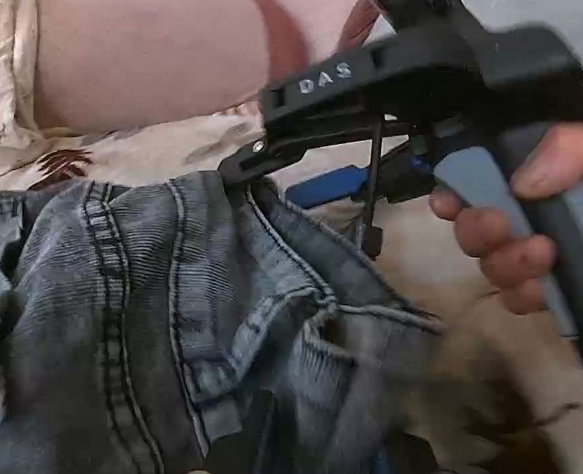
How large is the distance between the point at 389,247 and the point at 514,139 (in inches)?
7.15

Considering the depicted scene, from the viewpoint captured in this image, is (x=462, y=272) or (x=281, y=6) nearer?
(x=462, y=272)

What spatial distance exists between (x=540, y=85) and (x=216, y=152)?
0.351 metres

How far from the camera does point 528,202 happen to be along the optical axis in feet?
0.435

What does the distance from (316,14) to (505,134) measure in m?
0.647

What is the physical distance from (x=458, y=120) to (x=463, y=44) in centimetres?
2.9

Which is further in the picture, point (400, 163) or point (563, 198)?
point (400, 163)

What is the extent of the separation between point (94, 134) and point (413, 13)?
41.6cm

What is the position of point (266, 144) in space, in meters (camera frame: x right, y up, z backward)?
(-0.011, 0.042, -0.183)

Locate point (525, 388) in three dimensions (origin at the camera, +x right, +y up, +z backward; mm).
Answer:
(134, -83, -195)

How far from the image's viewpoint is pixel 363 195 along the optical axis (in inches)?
9.49

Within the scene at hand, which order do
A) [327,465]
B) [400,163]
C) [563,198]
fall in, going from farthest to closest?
[400,163]
[563,198]
[327,465]

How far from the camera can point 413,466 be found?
0.079m

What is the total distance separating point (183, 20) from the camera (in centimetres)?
50.8

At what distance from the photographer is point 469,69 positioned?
12.4 centimetres

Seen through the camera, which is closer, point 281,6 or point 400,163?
point 400,163

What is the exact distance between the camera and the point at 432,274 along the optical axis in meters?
0.288

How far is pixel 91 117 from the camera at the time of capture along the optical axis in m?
0.454

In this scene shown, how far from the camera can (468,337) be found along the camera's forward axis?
9.07 inches

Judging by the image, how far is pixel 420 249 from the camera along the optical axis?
0.317 m

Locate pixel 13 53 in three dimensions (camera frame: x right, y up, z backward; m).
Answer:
(-0.313, 0.219, -0.352)

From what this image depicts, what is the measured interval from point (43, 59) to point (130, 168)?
0.210m

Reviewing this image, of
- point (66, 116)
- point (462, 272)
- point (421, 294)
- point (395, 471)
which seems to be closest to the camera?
point (395, 471)
